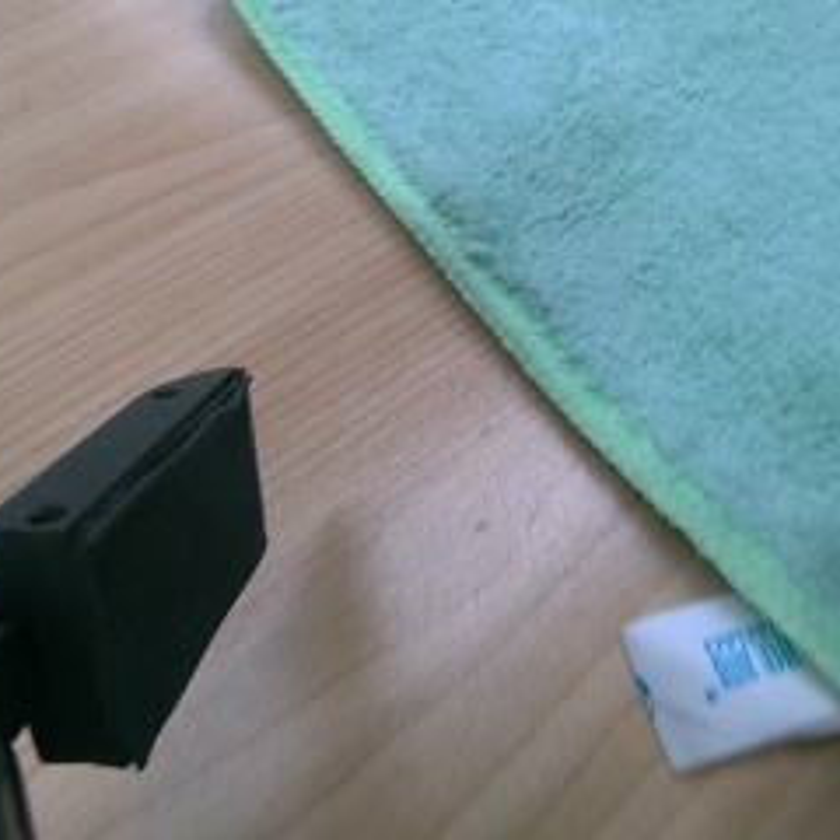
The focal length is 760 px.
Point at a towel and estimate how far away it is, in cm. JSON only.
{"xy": [754, 201], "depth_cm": 14.3}
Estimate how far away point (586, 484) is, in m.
0.122
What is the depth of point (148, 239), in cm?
14.3
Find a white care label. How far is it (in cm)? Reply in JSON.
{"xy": [736, 694], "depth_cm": 10.8}
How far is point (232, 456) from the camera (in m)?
0.088
